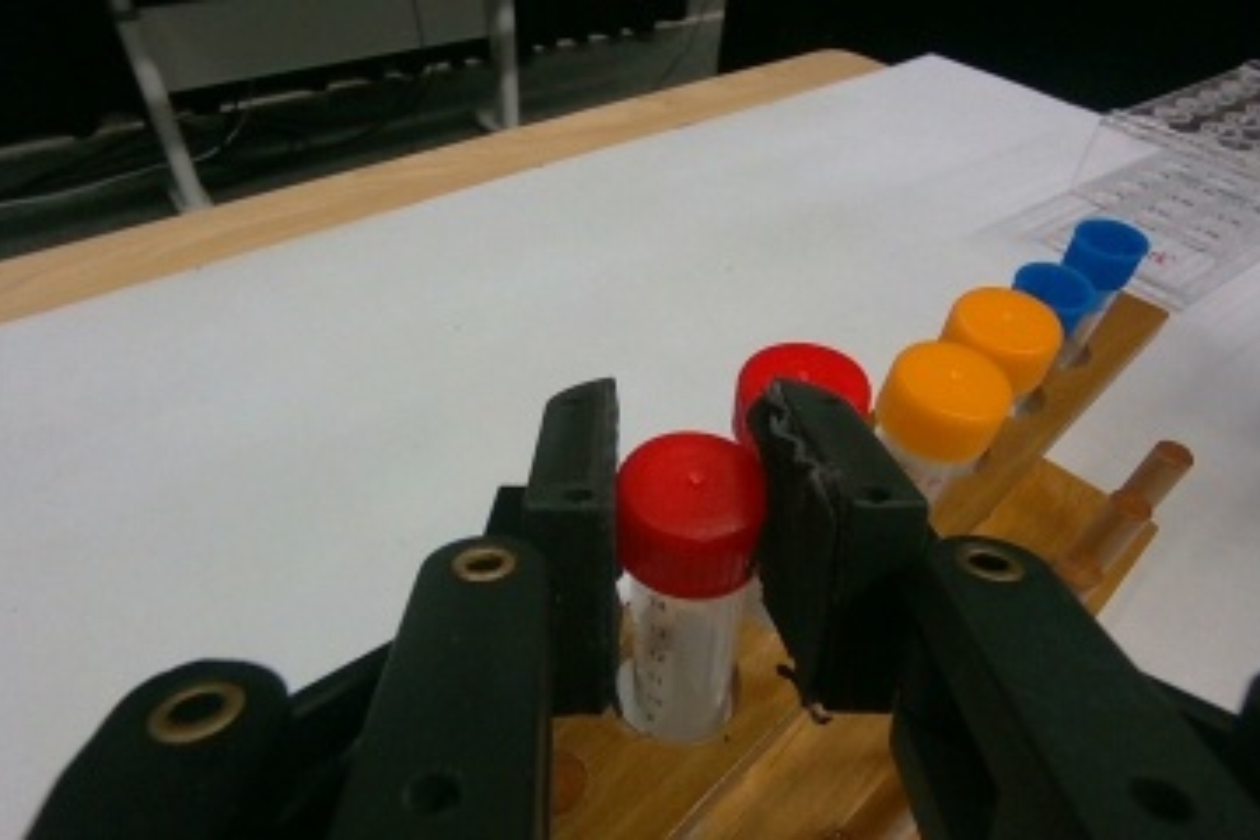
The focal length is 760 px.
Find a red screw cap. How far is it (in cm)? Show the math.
Pixel: (687, 477)
Opposite edges: (691, 432), (691, 596)
Apparent size = 596 - 432 = 164 px
Actual size ~ 1.9 cm
Distance = focal length * actual size / apparent size = 760 * 1.9 / 164 = 8.8 cm
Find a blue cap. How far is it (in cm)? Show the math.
Pixel: (1107, 253)
Opposite edges: (1076, 228), (1132, 270)
Apparent size = sqrt((1132 - 1076)**2 + (270 - 228)**2) = 70 px
Actual size ~ 1.6 cm
Distance = focal length * actual size / apparent size = 760 * 1.6 / 70 = 17.4 cm
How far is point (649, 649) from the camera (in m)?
0.099
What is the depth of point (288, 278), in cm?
36.6
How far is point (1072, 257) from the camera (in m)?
0.182
